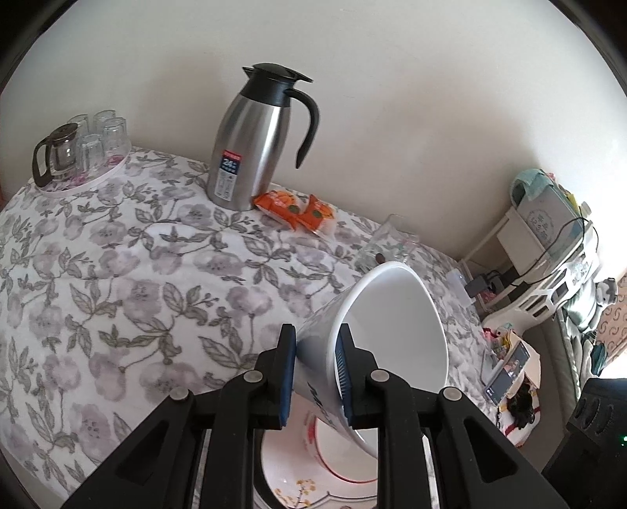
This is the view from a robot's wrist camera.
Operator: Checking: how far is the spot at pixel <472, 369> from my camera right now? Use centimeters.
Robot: Approximately 44 cm.
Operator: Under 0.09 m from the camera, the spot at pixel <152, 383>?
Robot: No.
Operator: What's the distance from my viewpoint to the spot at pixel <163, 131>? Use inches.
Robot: Approximately 17 in.
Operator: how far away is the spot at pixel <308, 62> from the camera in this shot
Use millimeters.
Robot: Approximately 354 mm.
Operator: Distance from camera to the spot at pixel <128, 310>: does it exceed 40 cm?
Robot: No.
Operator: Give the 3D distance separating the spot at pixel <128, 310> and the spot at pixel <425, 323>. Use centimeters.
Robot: Approximately 34 cm.
